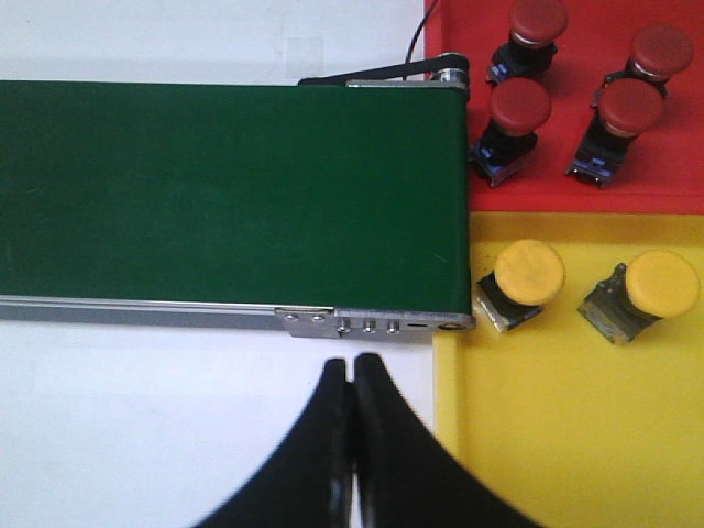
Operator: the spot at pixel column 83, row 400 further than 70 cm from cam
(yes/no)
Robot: no
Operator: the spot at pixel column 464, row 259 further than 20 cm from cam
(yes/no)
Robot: yes
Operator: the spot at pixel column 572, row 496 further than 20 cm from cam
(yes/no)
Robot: yes
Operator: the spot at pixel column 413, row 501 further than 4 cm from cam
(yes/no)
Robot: yes
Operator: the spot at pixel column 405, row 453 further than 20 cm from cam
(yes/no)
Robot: no
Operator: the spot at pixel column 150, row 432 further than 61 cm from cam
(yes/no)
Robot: no
